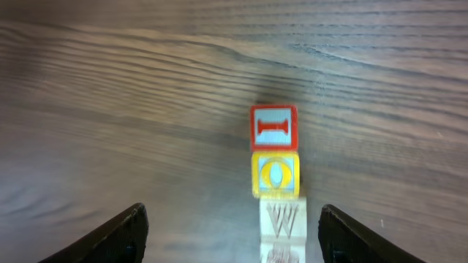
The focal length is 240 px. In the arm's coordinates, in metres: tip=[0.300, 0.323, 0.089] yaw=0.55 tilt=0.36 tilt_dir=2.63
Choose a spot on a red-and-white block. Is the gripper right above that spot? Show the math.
Red-and-white block: at (273, 117)
Going straight down, the gripper lands at: (250, 172)
Offset right in the picture ≈ 0.015 m
Offset up in the picture ≈ 0.036 m
Picture right, in the arm's axes = (cos(yaw), sin(yaw)) = (cos(0.55), sin(0.55)) = (0.853, 0.523)
Picture up, in the arm's axes = (-sin(yaw), cos(yaw)) = (-0.523, 0.853)
Move = offset right × picture right + offset up × picture up = 0.015 × (0.853, 0.523) + 0.036 × (-0.523, 0.853) = (-0.006, 0.039) m
New position = tip + move = (0.300, 0.323) + (-0.006, 0.039) = (0.294, 0.362) m
Distance to move = √((-0.006)² + 0.039²) = 0.039 m
Lined up (within 0.02 m)? 0.039 ≥ 0.02, so no
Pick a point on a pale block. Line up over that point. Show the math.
Pale block: at (283, 212)
Going straight down, the gripper lands at: (250, 172)
Offset right in the picture ≈ 0.022 m
Offset up in the picture ≈ -0.027 m
Picture right, in the arm's axes = (cos(yaw), sin(yaw)) = (cos(0.55), sin(0.55)) = (0.853, 0.523)
Picture up, in the arm's axes = (-sin(yaw), cos(yaw)) = (-0.523, 0.853)
Move = offset right × picture right + offset up × picture up = 0.022 × (0.853, 0.523) + (-0.027) × (-0.523, 0.853) = (0.033, -0.012) m
New position = tip + move = (0.300, 0.323) + (0.033, -0.012) = (0.333, 0.311) m
Distance to move = √(0.033² + (-0.012)²) = 0.035 m
Lined up before the move (within 0.02 m)? 0.035 ≥ 0.02, so no
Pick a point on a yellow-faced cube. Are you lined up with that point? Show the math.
Yellow-faced cube: at (275, 164)
Going straight down, the gripper lands at: (250, 172)
Offset right in the picture ≈ 0.016 m
Offset up in the picture ≈ 0.005 m
Picture right, in the arm's axes = (cos(yaw), sin(yaw)) = (cos(0.55), sin(0.55)) = (0.853, 0.523)
Picture up, in the arm's axes = (-sin(yaw), cos(yaw)) = (-0.523, 0.853)
Move = offset right × picture right + offset up × picture up = 0.016 × (0.853, 0.523) + 0.005 × (-0.523, 0.853) = (0.011, 0.013) m
New position = tip + move = (0.300, 0.323) + (0.011, 0.013) = (0.311, 0.336) m
Distance to move = √(0.011² + 0.013²) = 0.017 m
Lined up (within 0.02 m)? 0.017 < 0.02, so yes
